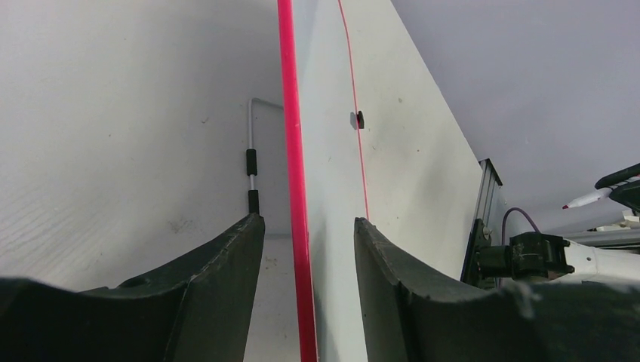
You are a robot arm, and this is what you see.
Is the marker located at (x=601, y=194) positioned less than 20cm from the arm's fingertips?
Nope

